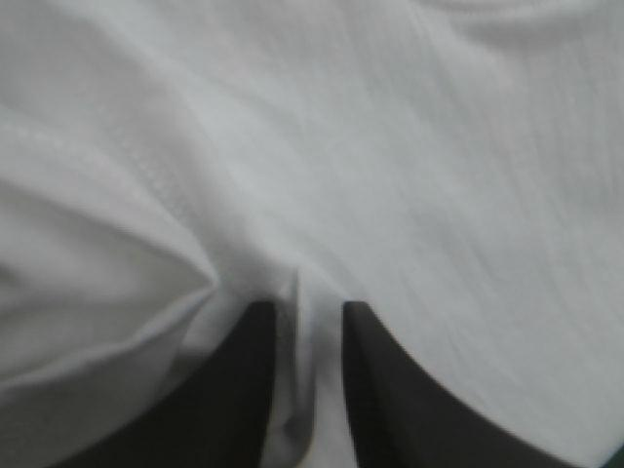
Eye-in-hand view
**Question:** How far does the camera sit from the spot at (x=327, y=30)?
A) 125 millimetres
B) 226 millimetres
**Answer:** A)

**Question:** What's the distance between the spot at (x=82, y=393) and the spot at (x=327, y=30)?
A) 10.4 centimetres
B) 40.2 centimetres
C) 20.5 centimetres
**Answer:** A)

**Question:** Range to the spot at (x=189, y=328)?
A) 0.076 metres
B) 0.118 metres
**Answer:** B)

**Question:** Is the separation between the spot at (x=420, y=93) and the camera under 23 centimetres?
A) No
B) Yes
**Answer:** B)

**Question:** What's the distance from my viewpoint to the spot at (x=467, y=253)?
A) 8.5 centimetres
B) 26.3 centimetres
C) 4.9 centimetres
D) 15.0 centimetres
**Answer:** D)

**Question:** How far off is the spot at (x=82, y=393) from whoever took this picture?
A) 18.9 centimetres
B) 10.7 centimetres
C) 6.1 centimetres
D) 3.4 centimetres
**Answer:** B)

